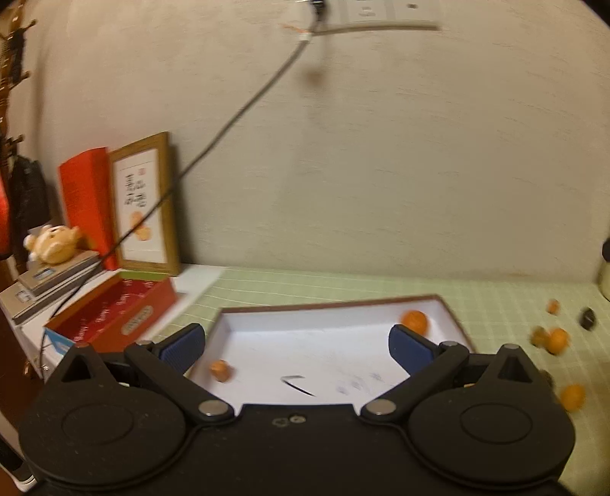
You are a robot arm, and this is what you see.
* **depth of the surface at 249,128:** 54 cm
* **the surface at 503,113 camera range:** 37 cm
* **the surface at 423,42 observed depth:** 37 cm
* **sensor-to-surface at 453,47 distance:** 35 cm
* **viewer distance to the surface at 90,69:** 59 cm
